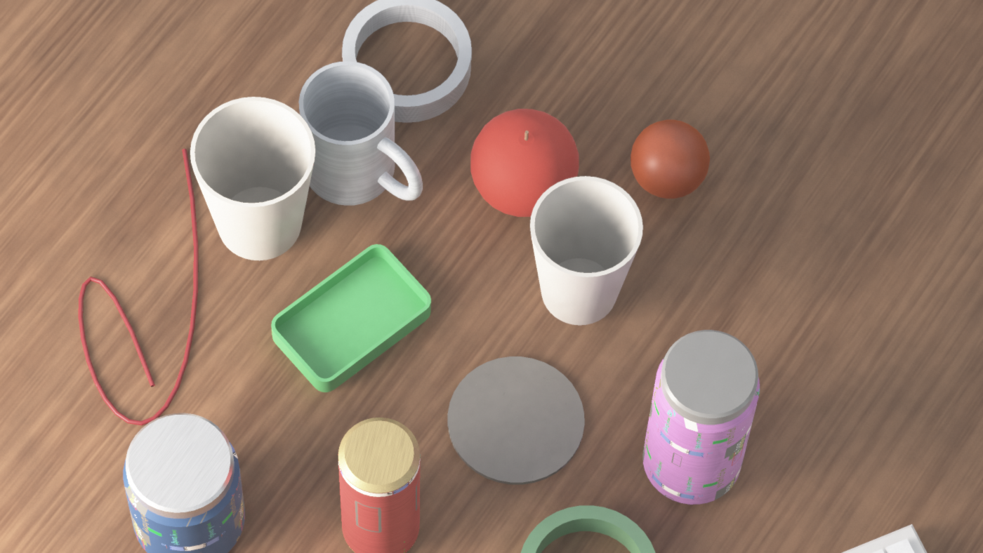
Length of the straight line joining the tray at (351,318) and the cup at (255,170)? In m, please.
0.13

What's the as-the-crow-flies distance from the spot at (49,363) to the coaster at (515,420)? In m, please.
0.33

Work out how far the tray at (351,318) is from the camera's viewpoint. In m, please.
2.23

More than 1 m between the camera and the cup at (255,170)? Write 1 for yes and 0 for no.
1

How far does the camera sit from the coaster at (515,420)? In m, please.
2.19

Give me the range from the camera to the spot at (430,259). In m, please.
2.25

